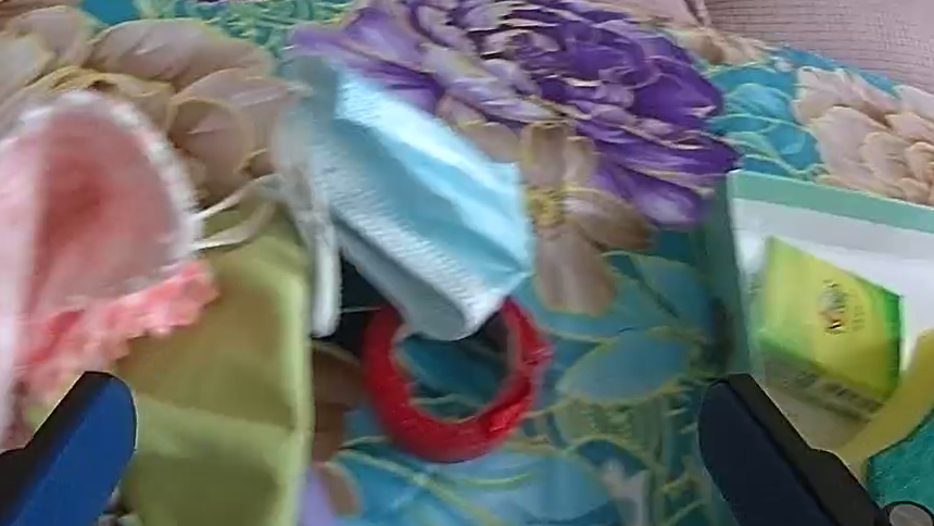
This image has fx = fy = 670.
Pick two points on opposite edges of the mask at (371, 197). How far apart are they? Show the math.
Real span ≈ 7.4 cm
Endpoints: (282, 195), (524, 203)
Apparent span = √((524 − 282)² + (203 − 195)²) = 242 px
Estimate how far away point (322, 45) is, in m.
0.298
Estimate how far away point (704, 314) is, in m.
0.219
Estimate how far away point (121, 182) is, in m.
0.139
